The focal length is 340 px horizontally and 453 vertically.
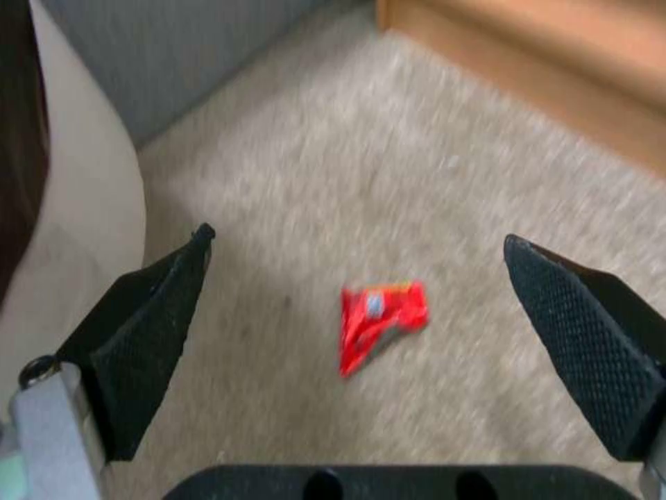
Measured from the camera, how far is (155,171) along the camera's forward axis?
0.37 m

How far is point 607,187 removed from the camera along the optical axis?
306 millimetres

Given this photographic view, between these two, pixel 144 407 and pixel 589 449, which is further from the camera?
pixel 589 449

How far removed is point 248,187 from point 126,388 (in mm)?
284

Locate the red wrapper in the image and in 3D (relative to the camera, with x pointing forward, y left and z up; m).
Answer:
(378, 321), at (0.259, -0.034, -0.041)

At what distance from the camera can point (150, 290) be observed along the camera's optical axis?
8.9 cm

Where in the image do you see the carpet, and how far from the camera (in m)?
(444, 173), 0.338 m

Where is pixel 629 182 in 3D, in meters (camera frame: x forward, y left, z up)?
(0.304, -0.270, 0.047)

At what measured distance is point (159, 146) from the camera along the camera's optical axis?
0.39 meters

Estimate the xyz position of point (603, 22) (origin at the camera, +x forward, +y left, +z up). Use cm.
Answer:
(30.1, -24.3, 15.4)

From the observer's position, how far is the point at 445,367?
0.25m

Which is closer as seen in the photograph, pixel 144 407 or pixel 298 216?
pixel 144 407

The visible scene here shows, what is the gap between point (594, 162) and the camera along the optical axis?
0.32 metres

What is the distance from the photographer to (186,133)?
39.3cm

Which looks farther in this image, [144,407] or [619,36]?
[619,36]

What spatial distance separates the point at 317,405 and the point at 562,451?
0.536 feet

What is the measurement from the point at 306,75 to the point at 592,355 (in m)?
0.41

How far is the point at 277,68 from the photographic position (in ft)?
1.45

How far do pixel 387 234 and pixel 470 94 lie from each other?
6.98 inches
